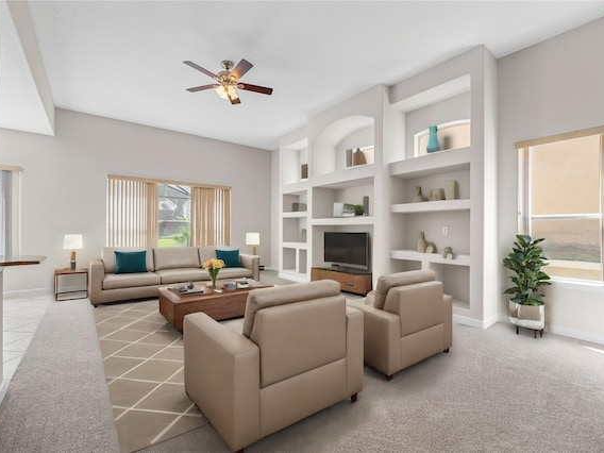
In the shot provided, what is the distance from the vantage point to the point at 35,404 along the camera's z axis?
2152 millimetres

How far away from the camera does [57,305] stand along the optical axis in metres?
4.71

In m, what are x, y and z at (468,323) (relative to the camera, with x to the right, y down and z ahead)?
(2.10, 1.23, 3.85)

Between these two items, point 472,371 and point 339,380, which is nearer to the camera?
point 339,380

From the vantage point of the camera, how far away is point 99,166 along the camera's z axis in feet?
19.8

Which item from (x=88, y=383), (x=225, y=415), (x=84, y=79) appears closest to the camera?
(x=225, y=415)

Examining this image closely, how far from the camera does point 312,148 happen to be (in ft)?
20.3

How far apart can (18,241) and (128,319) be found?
9.99ft

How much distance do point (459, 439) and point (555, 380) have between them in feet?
4.41

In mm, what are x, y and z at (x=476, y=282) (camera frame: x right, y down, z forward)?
(2170, 690, 3774)

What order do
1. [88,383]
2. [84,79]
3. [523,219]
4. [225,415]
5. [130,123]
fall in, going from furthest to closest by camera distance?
[130,123] → [84,79] → [523,219] → [88,383] → [225,415]

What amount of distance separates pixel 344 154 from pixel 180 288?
414 cm

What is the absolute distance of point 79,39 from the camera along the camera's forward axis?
363cm

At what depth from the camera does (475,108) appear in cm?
383

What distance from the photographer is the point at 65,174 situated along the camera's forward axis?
5.72 m

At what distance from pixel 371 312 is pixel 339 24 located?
3.04 m

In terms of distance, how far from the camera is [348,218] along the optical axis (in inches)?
219

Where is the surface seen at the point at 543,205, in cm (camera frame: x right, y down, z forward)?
(299, -26, 374)

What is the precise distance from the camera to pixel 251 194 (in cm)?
824

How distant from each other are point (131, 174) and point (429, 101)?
18.8 ft

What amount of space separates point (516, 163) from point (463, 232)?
1.10m

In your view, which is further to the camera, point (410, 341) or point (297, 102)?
point (297, 102)

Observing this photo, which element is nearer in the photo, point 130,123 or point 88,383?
point 88,383
